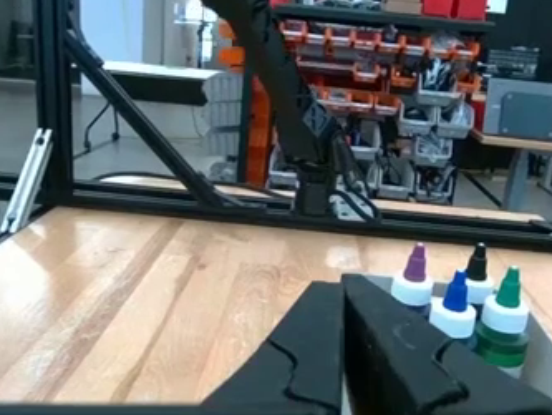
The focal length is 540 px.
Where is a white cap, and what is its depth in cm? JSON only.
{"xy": [504, 317], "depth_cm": 33.5}
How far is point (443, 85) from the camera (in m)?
2.19
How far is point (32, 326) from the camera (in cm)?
45.2
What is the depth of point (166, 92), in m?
3.60
